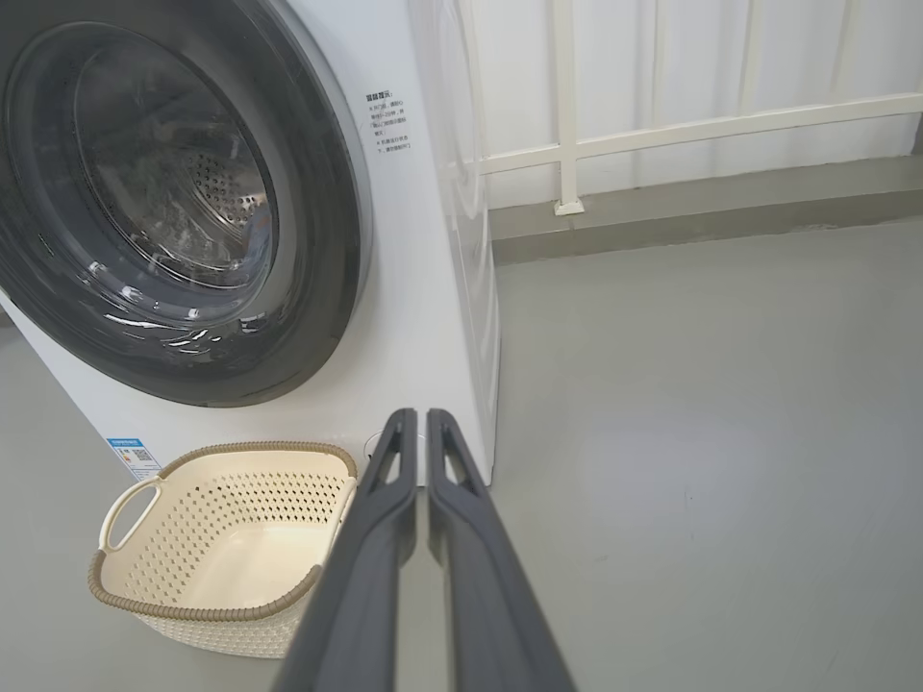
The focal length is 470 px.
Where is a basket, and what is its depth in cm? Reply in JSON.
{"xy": [212, 568], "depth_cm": 62.1}
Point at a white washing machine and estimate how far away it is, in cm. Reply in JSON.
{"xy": [187, 294], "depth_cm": 57.1}
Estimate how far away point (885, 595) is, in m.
0.413
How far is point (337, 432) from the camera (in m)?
0.597
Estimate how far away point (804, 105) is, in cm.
103.2
